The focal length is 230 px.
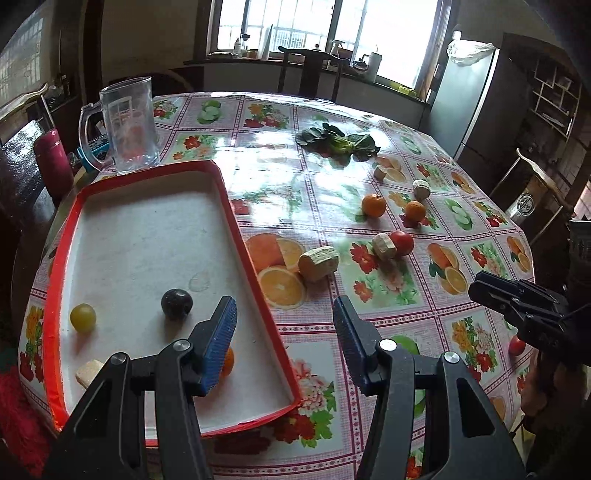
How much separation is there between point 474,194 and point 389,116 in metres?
1.404

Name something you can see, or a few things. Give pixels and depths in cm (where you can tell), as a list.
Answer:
- round dark plum (176, 304): 16.3 cm
- shiny red tomato (403, 242): 24.9 cm
- clear ribbed glass mug (129, 126)
- smooth yellow fruit (83, 316)
- red-edged rectangular tray (236, 229): 21.4 cm
- round table (332, 185): 34.1 cm

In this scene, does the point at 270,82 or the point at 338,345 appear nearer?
the point at 338,345

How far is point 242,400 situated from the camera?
0.453 feet

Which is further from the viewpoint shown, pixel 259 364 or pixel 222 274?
pixel 222 274

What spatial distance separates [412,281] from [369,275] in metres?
0.061

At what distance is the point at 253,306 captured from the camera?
0.614ft

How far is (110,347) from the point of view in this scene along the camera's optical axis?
0.138m

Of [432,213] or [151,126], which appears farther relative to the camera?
[432,213]

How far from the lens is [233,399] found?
0.452ft

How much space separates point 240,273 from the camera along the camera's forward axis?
0.208 metres

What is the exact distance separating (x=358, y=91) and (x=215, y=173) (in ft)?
5.195

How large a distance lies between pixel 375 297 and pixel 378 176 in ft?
0.833

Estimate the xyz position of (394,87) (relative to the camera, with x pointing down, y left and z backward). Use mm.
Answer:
(-1247, -885, -1359)

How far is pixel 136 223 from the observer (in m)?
0.230

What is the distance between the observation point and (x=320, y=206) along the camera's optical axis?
0.301 m

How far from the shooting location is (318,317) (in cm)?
19.7

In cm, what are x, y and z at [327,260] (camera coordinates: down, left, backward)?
(1.7, -4.1, -21.1)
